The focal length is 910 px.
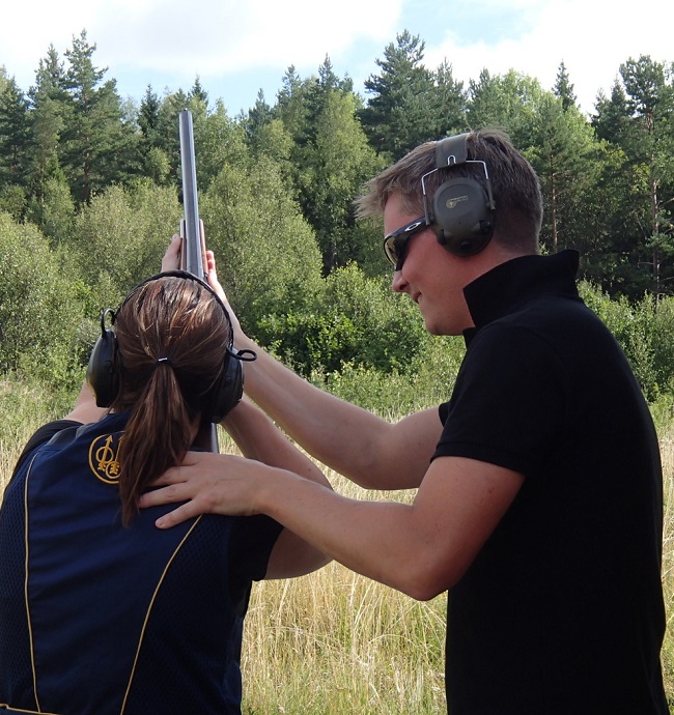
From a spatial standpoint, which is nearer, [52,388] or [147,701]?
[147,701]

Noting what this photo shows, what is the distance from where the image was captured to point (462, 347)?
119 feet

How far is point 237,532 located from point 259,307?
44.2 metres

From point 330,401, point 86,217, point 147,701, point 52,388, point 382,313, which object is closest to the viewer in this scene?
point 147,701

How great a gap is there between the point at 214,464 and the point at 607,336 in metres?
0.76

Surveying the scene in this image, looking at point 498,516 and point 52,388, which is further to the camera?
point 52,388

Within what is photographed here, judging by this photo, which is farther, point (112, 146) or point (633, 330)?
point (112, 146)

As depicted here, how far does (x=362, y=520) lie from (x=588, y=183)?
52.5 m

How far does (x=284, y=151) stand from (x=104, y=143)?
1227 centimetres

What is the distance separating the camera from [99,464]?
161cm

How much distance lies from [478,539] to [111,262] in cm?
4887

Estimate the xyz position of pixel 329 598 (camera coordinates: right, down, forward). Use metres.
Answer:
(-0.04, 1.26, 4.74)

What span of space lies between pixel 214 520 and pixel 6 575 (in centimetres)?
37

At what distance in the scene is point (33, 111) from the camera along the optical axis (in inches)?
2146

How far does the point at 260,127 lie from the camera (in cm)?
6581

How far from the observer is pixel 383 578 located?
64.0 inches

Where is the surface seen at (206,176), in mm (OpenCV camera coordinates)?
(-8272, -11501, 57812)

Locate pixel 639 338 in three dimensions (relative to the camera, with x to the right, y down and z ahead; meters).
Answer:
(12.17, -0.77, 36.62)

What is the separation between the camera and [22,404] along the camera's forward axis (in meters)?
20.0

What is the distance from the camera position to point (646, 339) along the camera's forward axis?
3728cm

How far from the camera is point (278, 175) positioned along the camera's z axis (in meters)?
53.0

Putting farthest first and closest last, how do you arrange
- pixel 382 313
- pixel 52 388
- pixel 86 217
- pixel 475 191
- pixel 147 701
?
pixel 86 217
pixel 382 313
pixel 52 388
pixel 475 191
pixel 147 701

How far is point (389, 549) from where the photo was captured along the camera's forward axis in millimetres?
1610
